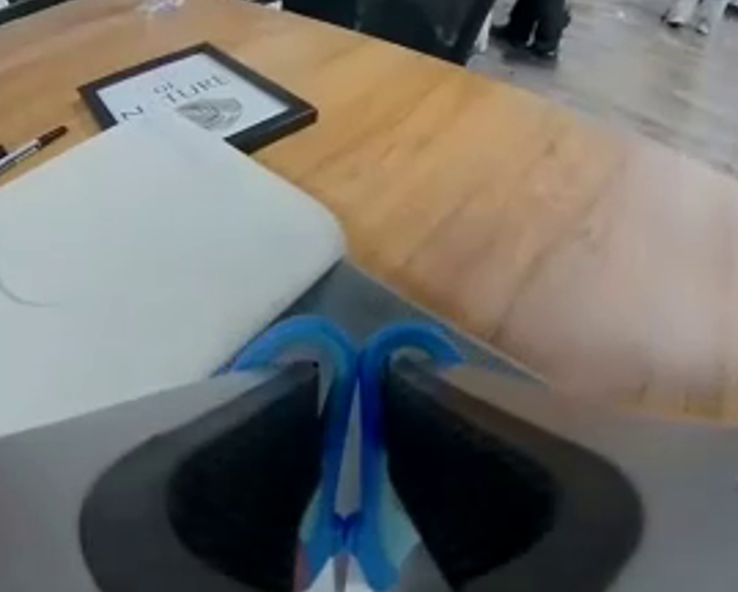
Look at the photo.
(1) Which one's further back, the spot at (347, 365) or pixel (624, 80)?
Solution: pixel (624, 80)
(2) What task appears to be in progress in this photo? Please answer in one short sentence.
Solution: A gripper appears to be handling or moving over items on a table, though the exact task is unclear.
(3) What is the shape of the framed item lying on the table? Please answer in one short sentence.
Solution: The framed item is rectangular.
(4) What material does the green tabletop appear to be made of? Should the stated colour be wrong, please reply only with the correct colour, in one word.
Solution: Brown
(5) Need to know if pixel (322, 69) is further from the camera than pixel (640, 100). True or false?
Solution: false
(6) Is pixel (681, 75) more in the foreground than pixel (37, 245)? True or false?
Solution: false
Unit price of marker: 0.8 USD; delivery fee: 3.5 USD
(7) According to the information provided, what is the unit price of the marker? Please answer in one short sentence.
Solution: The unit price of the marker is 0.8 USD.
